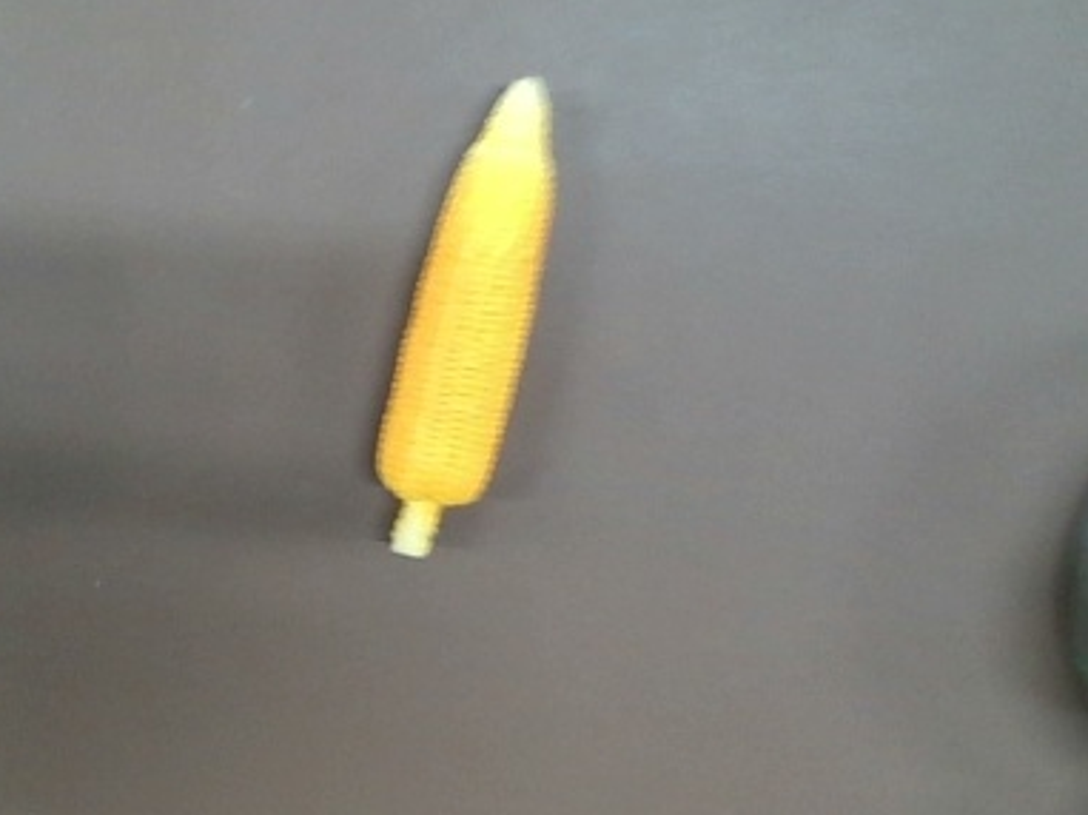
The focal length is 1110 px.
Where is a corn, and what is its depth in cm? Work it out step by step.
Location: (482, 274)
Edge pixels: (411, 554), (530, 81)
Apparent size = √((530 - 411)² + (554 - 81)²) = 488 px
Physical size ≈ 21.2 cm
Depth = focal length × physical size / apparent size = 1110 × 21.2 / 488 = 48.2 cm
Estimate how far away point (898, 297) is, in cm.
48.6
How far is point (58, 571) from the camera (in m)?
0.55
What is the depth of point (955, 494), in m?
0.51
